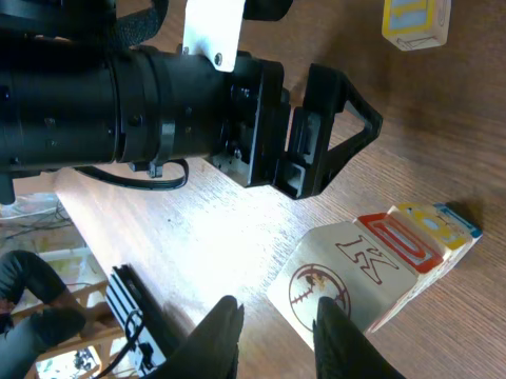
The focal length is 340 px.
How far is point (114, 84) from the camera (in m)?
0.148
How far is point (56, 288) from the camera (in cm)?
155.9
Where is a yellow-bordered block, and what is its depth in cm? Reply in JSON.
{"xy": [414, 27], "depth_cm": 19.8}
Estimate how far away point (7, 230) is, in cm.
194.3
